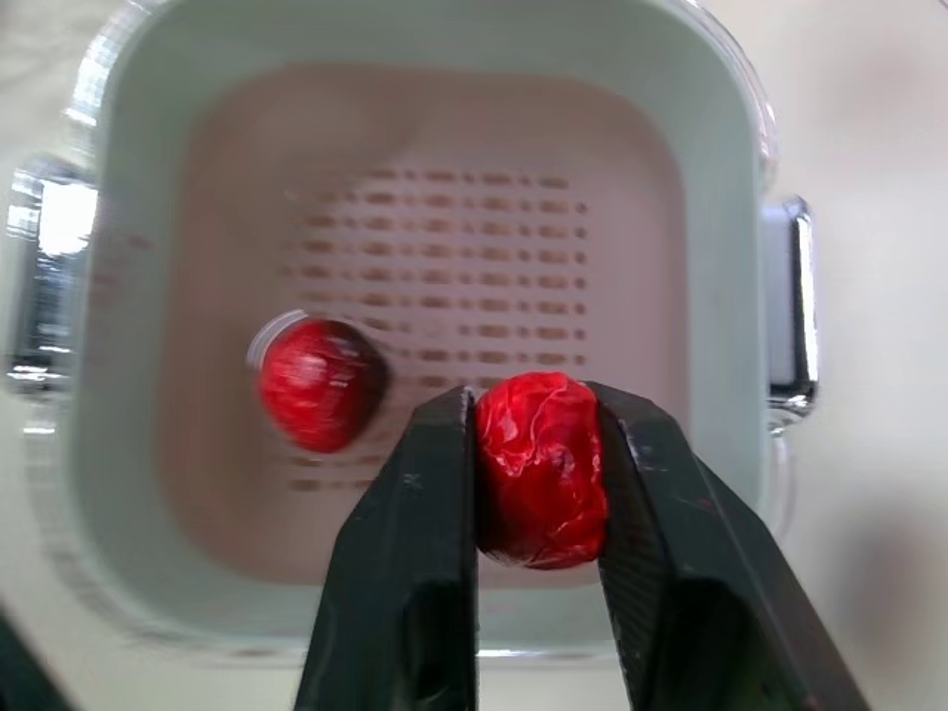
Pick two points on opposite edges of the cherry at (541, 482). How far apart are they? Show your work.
Real span ≈ 2.7 cm
Endpoints: (539, 372), (544, 569)
Apparent span = √((544 - 539)² + (569 - 372)²) = 197 px
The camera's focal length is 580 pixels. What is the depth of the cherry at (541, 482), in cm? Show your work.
Depth = focal length × real span / apparent span = 580 × 2.7 / 197 = 7.9 cm
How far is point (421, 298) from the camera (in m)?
0.16
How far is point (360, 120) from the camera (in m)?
0.16
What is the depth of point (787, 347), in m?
0.12
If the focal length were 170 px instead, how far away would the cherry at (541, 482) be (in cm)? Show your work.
Depth = focal length × real span / apparent span = 170 × 2.7 / 197 = 2.3 cm
